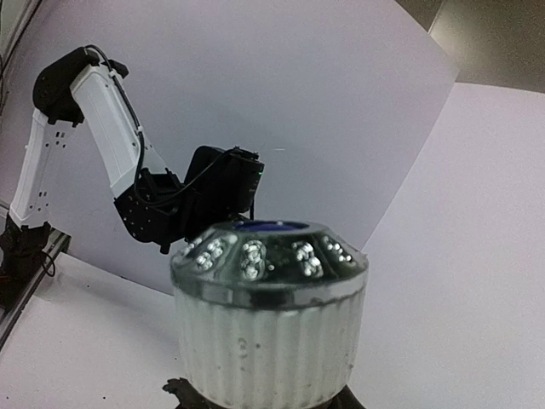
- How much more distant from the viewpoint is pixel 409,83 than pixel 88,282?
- Approx. 10 centimetres
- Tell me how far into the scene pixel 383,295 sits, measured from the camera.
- Approx. 69 centimetres
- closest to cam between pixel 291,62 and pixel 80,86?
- Pixel 80,86
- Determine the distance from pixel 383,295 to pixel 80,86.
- Approx. 77 centimetres
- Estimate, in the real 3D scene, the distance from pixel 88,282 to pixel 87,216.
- Approx. 16 centimetres
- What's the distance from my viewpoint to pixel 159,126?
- Approx. 59 centimetres
